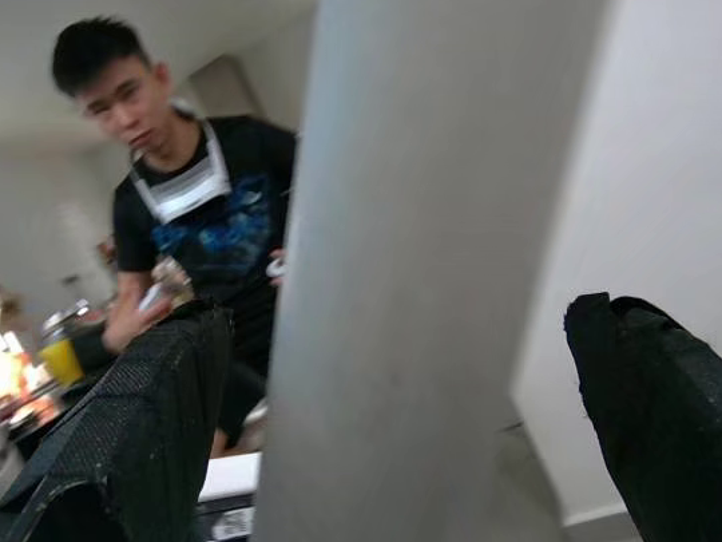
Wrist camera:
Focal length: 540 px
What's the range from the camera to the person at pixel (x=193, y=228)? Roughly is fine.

Depth: 112 centimeters.

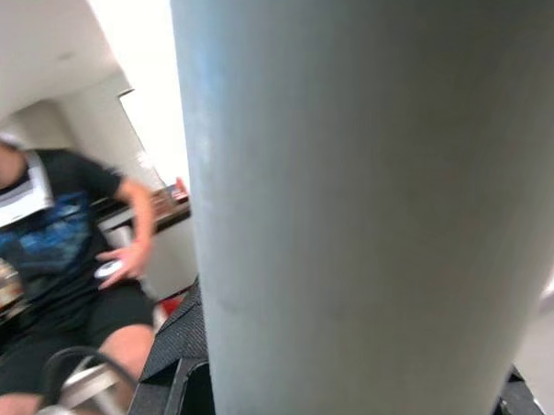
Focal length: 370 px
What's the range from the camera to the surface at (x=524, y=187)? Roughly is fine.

Depth: 5 centimeters.

